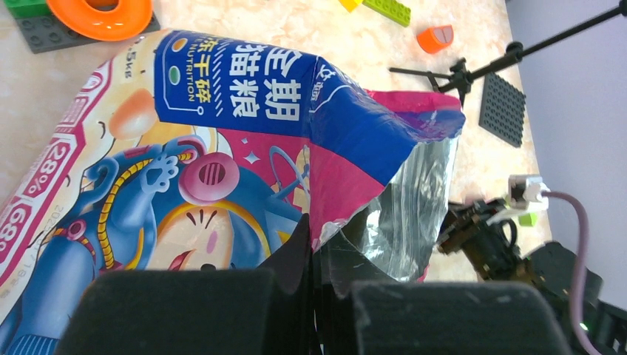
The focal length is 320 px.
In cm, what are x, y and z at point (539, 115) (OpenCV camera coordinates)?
(52.4, -14.7, 75.1)

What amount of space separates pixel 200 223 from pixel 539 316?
0.158m

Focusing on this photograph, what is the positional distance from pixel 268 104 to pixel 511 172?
2.213ft

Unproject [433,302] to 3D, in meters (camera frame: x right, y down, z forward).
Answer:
(0.012, 0.013, 0.032)

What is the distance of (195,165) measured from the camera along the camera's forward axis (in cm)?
17.0

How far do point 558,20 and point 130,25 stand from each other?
2.762 feet

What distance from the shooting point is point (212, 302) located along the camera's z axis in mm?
32

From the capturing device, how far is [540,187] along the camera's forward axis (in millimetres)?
392

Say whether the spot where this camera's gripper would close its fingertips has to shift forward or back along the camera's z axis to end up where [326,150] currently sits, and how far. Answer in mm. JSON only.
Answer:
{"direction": "back", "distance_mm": 30}

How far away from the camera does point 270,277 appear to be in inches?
1.40

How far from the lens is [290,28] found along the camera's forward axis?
0.467 m

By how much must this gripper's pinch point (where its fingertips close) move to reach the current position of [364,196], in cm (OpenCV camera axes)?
(1.5, -1.3, -4.5)

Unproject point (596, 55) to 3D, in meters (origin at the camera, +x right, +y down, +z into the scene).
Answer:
(0.576, -0.254, 0.655)

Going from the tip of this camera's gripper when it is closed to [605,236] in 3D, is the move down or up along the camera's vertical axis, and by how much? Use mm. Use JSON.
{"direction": "down", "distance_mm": 109}

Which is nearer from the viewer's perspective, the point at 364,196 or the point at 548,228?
the point at 364,196

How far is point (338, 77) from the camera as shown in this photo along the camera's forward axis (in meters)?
0.139

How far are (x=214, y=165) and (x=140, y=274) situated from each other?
13.9 centimetres

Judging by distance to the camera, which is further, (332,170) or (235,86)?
(235,86)

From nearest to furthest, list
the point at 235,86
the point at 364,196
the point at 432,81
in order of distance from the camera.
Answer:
1. the point at 364,196
2. the point at 235,86
3. the point at 432,81

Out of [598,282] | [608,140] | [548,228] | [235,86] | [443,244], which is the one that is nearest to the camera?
[235,86]

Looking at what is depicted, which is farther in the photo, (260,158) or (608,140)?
(608,140)

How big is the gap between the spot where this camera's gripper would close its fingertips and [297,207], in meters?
0.013

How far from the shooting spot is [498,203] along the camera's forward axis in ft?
1.450

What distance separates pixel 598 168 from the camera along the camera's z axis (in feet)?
2.233

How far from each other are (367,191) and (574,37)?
84.8 cm

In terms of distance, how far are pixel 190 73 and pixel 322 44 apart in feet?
1.188

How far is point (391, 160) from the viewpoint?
0.109 meters
